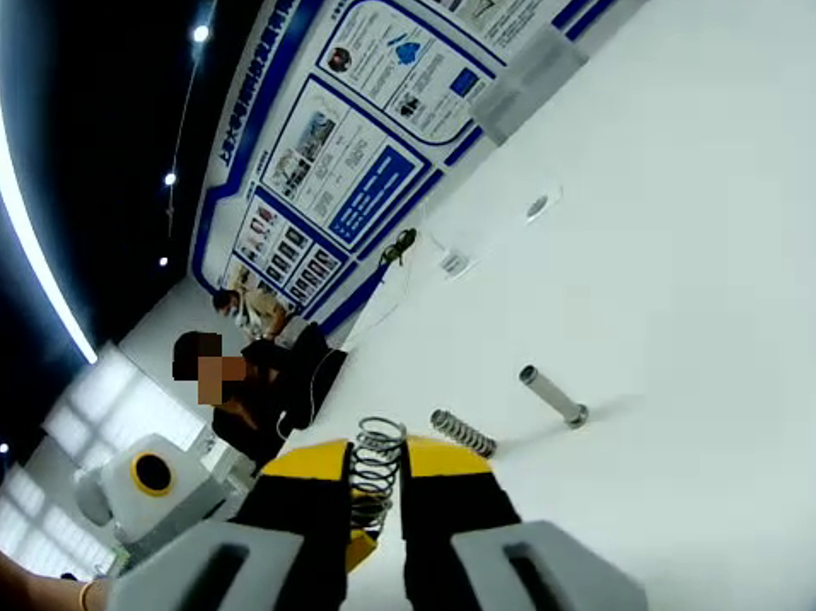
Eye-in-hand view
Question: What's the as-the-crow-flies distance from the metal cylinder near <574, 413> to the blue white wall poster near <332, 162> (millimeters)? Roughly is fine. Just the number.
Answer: 2690

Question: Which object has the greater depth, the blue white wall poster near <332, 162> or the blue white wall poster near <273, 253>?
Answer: blue white wall poster near <273, 253>

